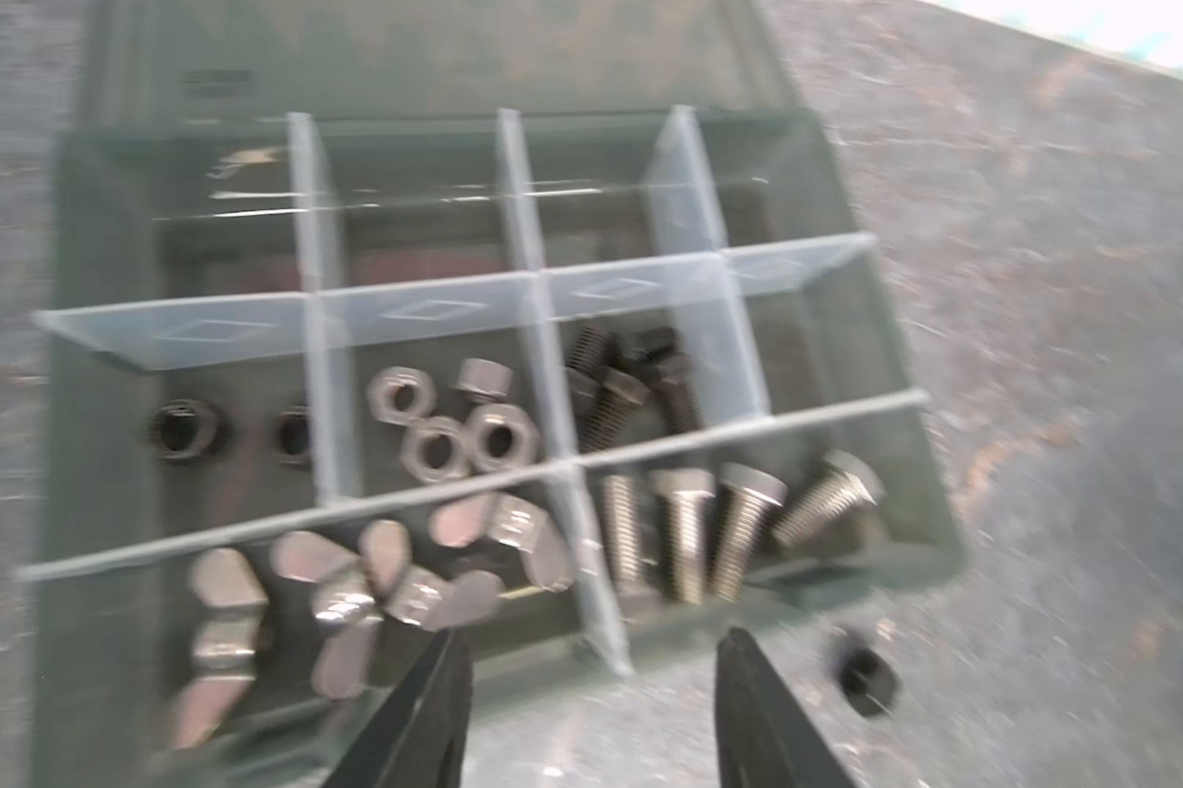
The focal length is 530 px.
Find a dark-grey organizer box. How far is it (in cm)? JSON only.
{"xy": [95, 478], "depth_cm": 16.2}
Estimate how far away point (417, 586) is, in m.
0.184
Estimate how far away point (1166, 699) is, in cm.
25.9
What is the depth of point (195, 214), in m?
0.214
